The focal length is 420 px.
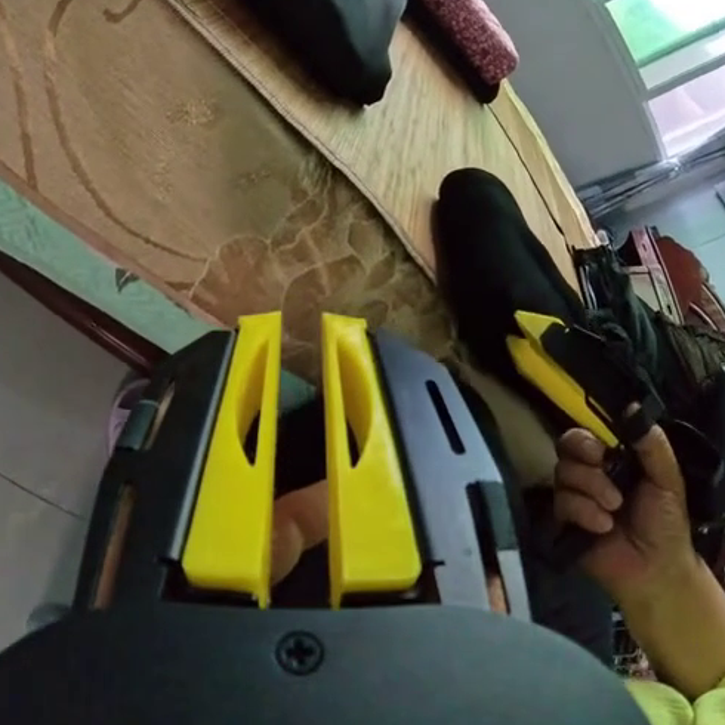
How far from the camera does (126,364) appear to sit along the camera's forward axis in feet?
2.422

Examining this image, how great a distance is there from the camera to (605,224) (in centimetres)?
285.3

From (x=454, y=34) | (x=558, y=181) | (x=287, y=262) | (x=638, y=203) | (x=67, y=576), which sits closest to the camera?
(x=287, y=262)

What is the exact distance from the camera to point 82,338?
700mm

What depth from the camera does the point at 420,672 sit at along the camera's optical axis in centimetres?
4.9

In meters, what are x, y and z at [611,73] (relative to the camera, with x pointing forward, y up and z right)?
(2.079, 1.809, 1.720)

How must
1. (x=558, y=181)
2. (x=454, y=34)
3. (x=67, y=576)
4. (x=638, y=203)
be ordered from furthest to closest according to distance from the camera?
(x=638, y=203), (x=558, y=181), (x=454, y=34), (x=67, y=576)

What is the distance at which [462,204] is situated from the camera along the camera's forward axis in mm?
421

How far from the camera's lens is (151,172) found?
28.0cm

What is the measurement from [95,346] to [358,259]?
0.632 meters

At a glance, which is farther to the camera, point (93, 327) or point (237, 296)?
point (93, 327)

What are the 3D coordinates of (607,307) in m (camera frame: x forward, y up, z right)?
(1.196, 0.158, 0.774)

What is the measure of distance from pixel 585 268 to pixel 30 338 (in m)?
1.497

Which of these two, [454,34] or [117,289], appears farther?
[454,34]

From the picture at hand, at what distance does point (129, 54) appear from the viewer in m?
0.224

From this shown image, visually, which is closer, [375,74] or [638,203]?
[375,74]

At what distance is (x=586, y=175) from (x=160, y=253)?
3.329 metres

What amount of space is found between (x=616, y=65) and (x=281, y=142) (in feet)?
9.850

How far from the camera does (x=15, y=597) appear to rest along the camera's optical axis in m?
0.492

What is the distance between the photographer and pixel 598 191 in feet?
9.039

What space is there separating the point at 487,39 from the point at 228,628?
3.584ft

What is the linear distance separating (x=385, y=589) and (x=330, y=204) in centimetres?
32.5

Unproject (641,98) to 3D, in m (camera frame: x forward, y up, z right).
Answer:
(2.157, 1.703, 1.980)
